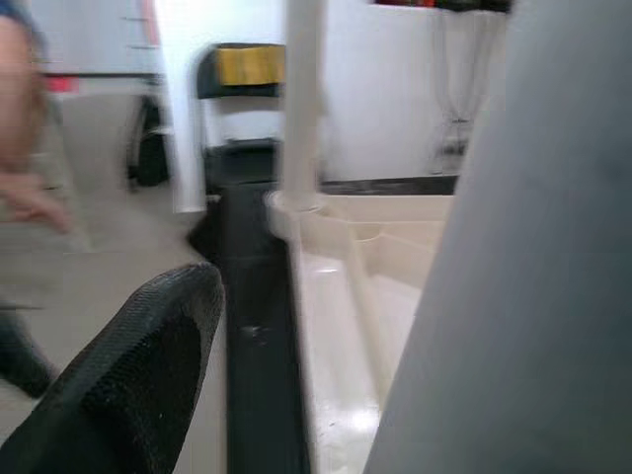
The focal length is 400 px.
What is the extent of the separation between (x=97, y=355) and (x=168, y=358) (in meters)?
0.012

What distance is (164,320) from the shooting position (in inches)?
2.78

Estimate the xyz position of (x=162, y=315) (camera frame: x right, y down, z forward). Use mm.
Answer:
(-28, 14, 71)

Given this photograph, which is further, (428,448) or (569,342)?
(428,448)

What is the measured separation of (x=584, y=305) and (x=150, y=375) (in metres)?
0.067

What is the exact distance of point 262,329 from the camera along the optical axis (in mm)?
288

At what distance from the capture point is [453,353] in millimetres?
71

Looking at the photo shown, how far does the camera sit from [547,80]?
67 mm

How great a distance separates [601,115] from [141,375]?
3.25 inches

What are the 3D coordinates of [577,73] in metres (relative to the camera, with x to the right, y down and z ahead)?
(0.041, -0.025, 0.063)

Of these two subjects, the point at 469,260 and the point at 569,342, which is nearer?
the point at 569,342

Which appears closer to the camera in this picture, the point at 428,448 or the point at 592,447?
the point at 592,447

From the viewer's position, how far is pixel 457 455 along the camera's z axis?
7.5 cm

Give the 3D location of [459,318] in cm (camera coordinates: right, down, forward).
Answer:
(2.6, 1.6, 7.3)

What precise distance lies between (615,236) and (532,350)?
0.020m

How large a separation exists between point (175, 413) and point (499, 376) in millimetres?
56

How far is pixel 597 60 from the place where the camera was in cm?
6.0

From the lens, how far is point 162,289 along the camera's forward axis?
77 millimetres

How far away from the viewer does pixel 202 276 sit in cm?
8.9

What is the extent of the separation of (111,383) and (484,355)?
0.192 ft

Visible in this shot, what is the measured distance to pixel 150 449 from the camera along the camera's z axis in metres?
0.066
